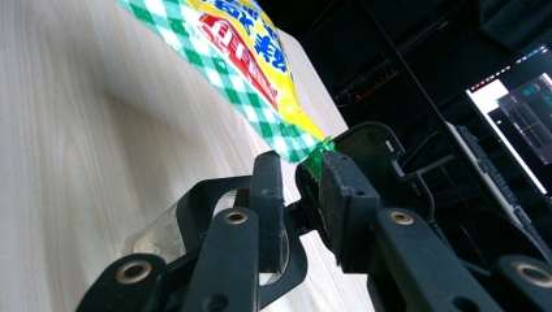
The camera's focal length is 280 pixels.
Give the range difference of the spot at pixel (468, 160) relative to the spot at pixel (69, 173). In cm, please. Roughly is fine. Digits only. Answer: 83
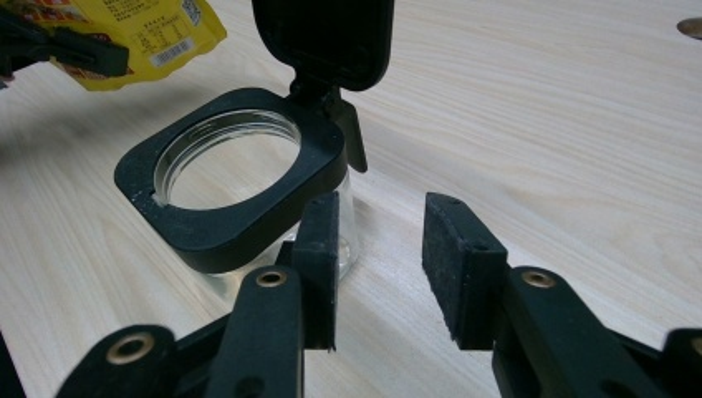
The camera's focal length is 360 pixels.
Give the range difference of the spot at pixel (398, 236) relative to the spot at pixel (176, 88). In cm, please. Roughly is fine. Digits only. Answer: -13
